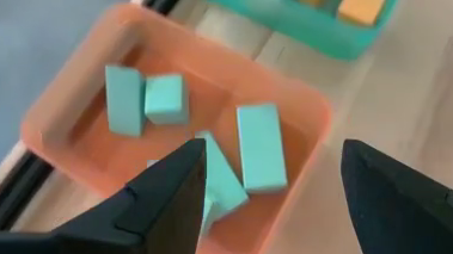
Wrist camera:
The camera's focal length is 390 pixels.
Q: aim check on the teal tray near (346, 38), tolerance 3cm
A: No.
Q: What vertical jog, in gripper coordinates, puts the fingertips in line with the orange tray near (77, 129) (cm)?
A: down by 8.2
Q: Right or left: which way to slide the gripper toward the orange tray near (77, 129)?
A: left
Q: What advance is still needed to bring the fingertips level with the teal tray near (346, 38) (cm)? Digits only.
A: 18.6
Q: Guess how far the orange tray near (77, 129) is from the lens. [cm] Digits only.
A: 31.7
